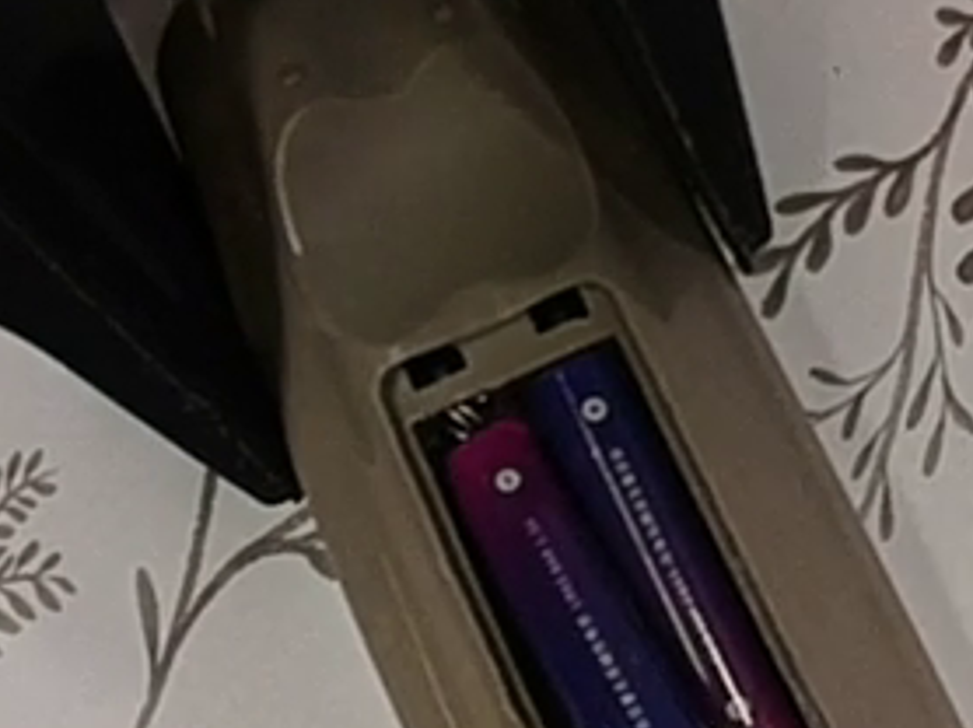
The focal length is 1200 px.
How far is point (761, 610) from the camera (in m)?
0.10
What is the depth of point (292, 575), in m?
0.12
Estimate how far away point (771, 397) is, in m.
0.11
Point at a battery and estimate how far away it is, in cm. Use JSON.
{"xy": [610, 691], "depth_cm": 9.7}
